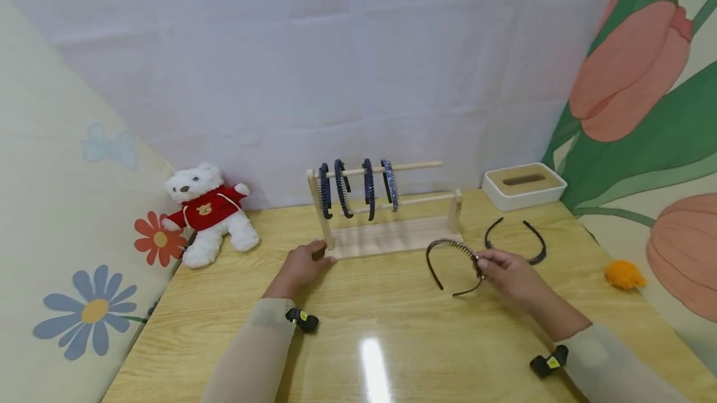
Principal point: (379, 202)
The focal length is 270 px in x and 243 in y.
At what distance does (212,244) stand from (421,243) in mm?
514

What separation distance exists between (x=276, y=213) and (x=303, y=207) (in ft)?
0.257

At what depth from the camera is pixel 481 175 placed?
78.9 cm

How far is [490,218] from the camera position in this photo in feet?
2.346

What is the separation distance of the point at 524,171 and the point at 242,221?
75.8 centimetres

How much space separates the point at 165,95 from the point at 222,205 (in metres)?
0.292

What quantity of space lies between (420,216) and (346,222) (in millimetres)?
199

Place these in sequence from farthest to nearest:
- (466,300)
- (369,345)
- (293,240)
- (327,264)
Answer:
(293,240)
(327,264)
(466,300)
(369,345)

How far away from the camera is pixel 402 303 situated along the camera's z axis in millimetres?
560

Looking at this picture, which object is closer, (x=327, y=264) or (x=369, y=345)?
(x=369, y=345)

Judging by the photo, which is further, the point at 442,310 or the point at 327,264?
the point at 327,264

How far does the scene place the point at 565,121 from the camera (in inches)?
26.67

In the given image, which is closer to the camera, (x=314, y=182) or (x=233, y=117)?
(x=314, y=182)

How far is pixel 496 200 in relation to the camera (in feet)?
2.388

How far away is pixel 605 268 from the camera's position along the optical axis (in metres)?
0.571

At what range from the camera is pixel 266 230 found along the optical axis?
736mm

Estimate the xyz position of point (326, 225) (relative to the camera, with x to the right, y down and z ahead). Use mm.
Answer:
(-119, 58, 609)

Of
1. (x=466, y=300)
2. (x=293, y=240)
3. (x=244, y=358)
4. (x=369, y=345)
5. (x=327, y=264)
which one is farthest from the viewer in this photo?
(x=293, y=240)

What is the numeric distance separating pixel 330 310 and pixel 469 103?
23.41 inches

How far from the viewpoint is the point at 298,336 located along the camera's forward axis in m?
0.513

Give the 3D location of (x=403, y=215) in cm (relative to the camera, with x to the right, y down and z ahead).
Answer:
(6.4, 4.0, 73.2)

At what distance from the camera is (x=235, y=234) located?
2.199 ft

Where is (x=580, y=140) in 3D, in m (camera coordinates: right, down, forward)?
(0.483, -0.162, 0.655)
